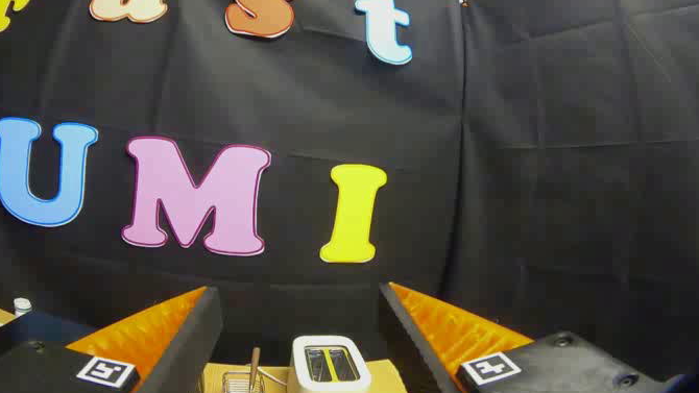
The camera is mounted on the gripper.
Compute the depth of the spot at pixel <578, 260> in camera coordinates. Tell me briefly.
684 mm, roughly.
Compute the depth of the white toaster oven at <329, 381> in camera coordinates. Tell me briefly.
485 mm, roughly.
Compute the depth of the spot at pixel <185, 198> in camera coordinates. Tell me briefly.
751 mm, roughly.
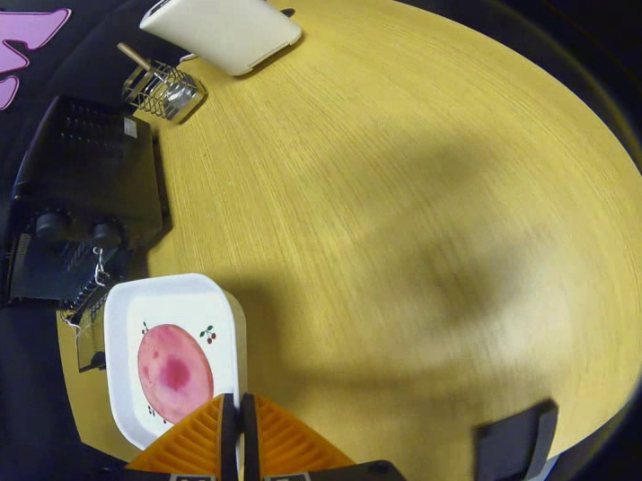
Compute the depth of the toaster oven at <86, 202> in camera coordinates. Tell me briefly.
220 mm, roughly.
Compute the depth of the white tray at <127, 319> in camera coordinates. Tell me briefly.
198 mm, roughly.
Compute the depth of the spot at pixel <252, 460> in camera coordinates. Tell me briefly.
70 mm, roughly.
